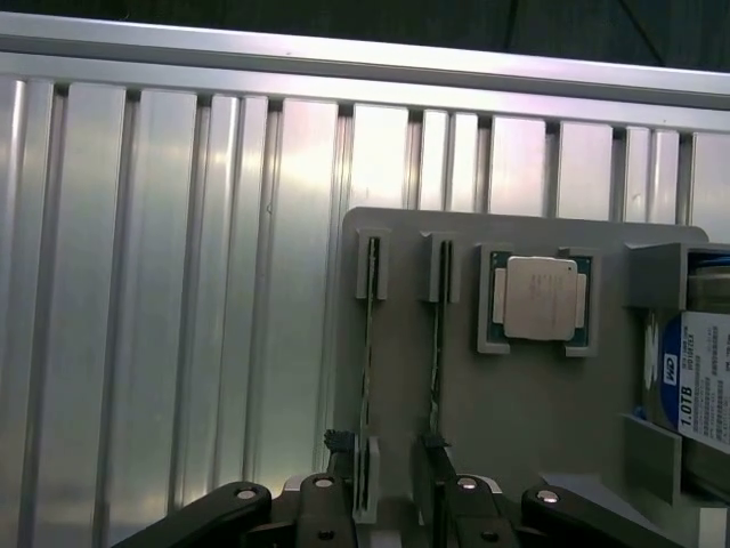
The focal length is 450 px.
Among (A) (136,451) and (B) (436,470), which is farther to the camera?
(A) (136,451)

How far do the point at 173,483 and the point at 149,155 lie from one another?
0.18 meters

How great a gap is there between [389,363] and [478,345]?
4.8cm

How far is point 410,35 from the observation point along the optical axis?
112.1cm

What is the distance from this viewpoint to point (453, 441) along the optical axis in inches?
9.54

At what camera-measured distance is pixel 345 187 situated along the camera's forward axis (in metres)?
0.26

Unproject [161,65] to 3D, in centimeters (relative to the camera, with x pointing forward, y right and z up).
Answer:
(25.0, -11.4, 12.0)

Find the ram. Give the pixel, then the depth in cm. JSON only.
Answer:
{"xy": [367, 341], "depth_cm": 23.1}

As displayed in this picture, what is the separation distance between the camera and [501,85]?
10.26 inches

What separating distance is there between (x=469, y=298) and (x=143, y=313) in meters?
0.18

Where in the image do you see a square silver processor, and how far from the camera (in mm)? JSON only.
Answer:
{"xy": [540, 298], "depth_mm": 233}

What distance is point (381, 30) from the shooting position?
1.12 meters

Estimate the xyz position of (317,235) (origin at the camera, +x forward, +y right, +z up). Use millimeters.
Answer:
(251, -26, 24)

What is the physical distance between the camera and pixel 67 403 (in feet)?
0.80

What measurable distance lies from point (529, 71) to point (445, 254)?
0.421 feet

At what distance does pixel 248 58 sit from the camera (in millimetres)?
253

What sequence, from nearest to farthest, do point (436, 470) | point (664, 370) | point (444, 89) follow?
point (436, 470) < point (664, 370) < point (444, 89)

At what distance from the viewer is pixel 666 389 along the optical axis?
0.736 feet

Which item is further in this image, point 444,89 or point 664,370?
point 444,89
